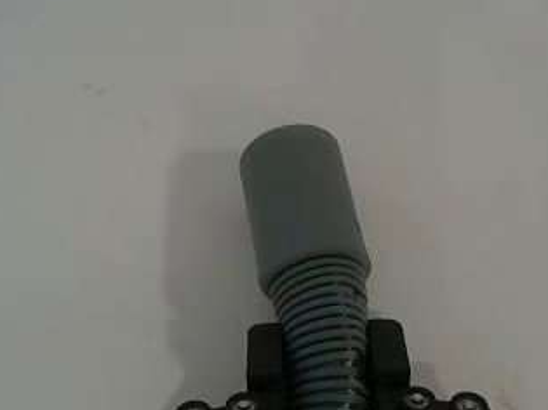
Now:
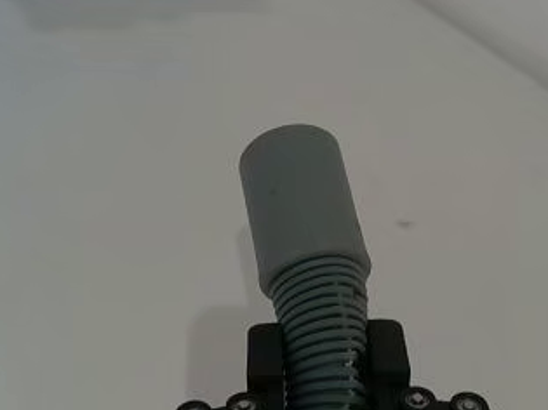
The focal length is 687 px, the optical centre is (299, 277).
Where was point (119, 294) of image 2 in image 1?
out of view
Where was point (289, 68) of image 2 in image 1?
out of view
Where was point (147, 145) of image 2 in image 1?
out of view
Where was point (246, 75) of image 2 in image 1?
out of view
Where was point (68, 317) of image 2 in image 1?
out of view
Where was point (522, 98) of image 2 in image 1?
out of view
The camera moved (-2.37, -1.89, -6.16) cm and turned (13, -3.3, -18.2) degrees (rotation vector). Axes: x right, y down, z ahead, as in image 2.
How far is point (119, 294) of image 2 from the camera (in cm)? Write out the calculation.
In image 1: out of view, so can't triangulate
Depth ≈ 26.9 cm
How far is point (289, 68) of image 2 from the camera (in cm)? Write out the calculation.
In image 1: out of view, so can't triangulate
Depth ≈ 35.5 cm
